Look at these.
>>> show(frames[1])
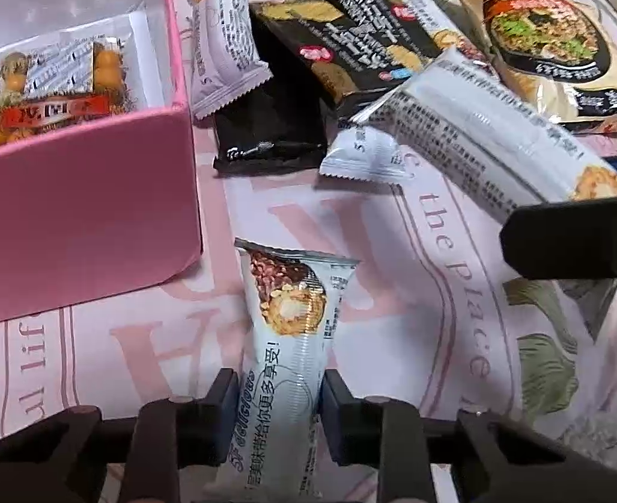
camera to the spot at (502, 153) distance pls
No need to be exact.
~11 cm
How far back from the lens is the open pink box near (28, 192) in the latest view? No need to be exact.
~10 cm
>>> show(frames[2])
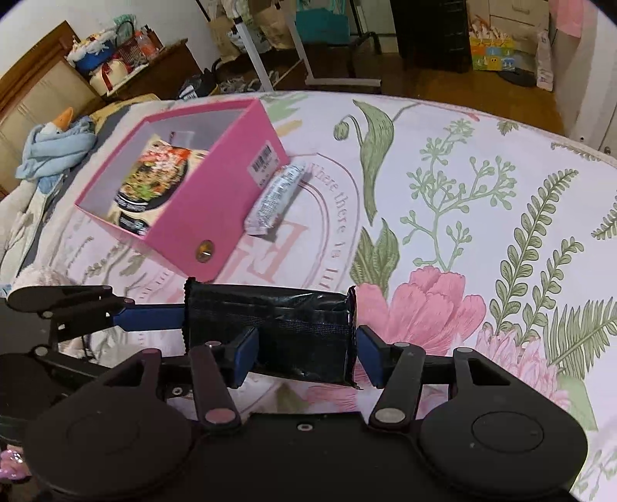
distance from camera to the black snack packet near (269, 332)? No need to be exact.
~16 cm
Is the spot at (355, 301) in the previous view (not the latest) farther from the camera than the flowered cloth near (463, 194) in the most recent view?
no
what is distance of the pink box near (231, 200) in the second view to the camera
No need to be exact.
~31 cm
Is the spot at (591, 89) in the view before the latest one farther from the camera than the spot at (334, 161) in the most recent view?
no
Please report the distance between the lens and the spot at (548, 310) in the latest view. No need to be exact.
~19 cm
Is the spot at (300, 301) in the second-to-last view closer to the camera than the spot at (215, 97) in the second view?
yes
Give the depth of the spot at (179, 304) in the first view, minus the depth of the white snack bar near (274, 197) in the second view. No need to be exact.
-13 cm
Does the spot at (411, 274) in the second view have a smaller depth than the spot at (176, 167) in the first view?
no
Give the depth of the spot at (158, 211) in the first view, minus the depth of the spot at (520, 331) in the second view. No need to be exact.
-5 cm
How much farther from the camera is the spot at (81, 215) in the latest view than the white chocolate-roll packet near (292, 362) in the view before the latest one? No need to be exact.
41 cm
